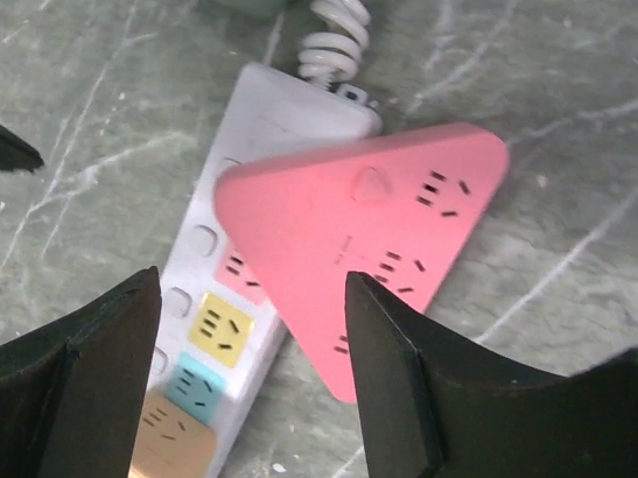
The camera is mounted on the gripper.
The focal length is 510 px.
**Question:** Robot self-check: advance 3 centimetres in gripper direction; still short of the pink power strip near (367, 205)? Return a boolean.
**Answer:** True

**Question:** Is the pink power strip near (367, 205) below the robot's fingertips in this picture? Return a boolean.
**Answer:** False

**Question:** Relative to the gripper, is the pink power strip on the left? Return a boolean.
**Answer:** False

